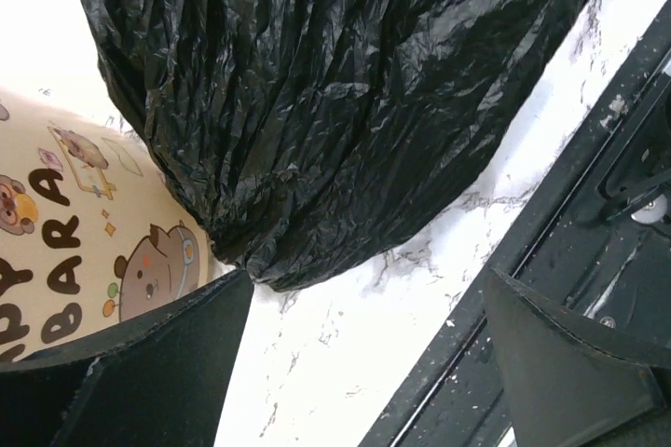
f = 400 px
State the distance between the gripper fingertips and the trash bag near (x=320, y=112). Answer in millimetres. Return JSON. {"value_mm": 82}
